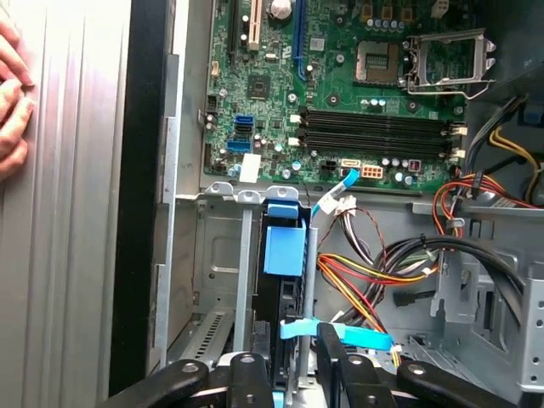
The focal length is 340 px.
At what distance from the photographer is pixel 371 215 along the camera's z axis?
333 millimetres

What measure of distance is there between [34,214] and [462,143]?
43.4cm

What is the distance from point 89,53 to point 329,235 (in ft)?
1.001

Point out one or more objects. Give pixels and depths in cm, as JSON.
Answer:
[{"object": "disk", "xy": [282, 248], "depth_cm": 18.3}]

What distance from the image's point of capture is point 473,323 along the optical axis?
283 millimetres

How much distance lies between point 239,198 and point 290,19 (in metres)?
0.225

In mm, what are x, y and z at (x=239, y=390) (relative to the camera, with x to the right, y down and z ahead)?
(-9, 50, 91)

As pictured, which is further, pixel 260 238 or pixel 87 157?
pixel 87 157

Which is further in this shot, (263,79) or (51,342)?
(51,342)

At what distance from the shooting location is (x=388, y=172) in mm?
318

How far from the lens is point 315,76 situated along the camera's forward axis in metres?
0.318

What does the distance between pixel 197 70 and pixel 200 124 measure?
4.7cm

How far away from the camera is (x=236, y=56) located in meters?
0.318

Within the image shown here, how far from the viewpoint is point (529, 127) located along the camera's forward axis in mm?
324

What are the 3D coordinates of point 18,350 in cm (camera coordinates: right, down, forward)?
(-27.0, 15.1, 35.4)

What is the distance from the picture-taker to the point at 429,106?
0.316 meters

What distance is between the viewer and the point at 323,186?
331 mm

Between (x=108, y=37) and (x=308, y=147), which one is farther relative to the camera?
(x=108, y=37)
